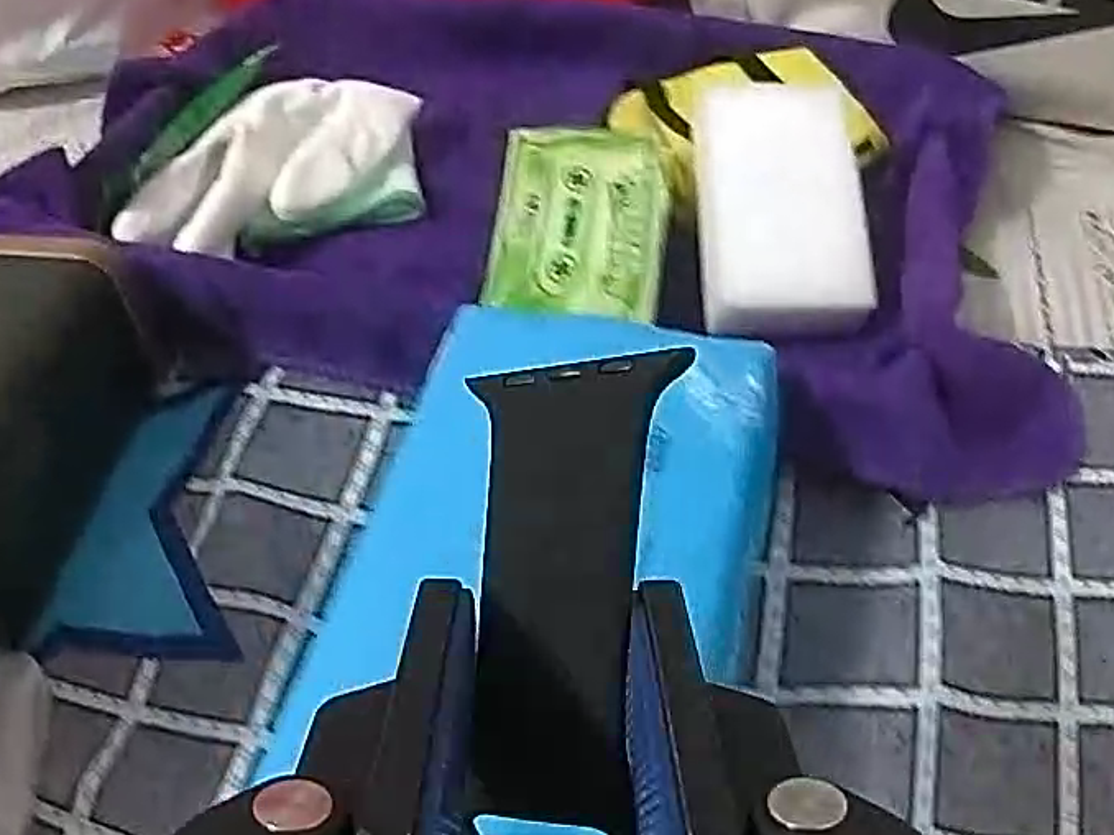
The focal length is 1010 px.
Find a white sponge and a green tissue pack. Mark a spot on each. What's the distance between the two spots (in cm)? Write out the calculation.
White sponge: at (776, 207), depth ≈ 31.1 cm
Green tissue pack: at (580, 217), depth ≈ 31.7 cm
Offset in the image plane ≈ 6.1 cm
Depth offset = 31.7 - 31.1 = 0.6 cm
Straight-line distance = √(offset in the image plane² + depth offset²) = √(6.1² + 0.6²) = 6.1 cm
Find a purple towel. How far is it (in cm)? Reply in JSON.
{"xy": [856, 355], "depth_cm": 28.6}
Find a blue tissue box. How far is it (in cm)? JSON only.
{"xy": [692, 421], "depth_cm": 23.6}
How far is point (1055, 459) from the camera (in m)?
0.276
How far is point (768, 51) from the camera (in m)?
0.409
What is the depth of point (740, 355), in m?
0.252
